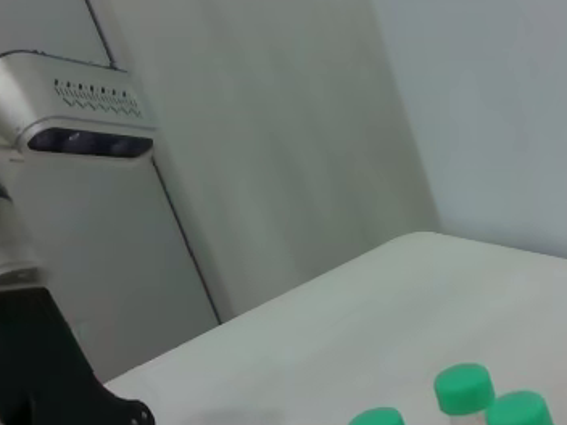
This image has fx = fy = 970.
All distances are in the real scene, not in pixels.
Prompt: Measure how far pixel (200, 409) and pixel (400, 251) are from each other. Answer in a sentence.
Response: The actual distance between pixel (200, 409) and pixel (400, 251) is close to 268 millimeters.

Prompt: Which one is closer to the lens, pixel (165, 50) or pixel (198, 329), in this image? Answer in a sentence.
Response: Of pixel (165, 50) and pixel (198, 329), the one in front from the camera's view is pixel (165, 50).

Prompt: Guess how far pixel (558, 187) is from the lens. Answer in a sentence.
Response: Pixel (558, 187) sits 721 millimeters from the camera.

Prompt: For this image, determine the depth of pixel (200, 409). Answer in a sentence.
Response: The distance between the lens and pixel (200, 409) is 708 millimeters.

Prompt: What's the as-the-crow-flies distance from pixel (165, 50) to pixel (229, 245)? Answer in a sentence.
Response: The 3D distance between pixel (165, 50) and pixel (229, 245) comes to 359 millimeters.

